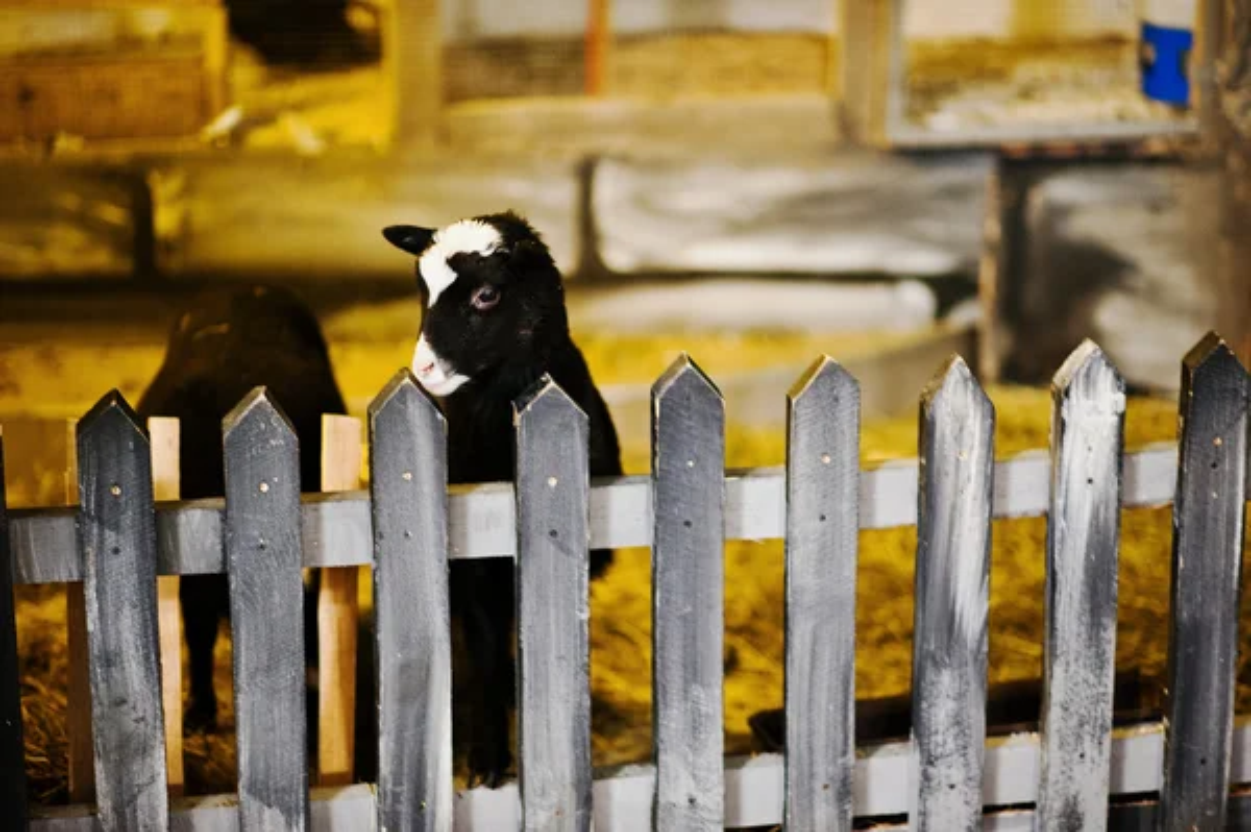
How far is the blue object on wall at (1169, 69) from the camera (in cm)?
773.4
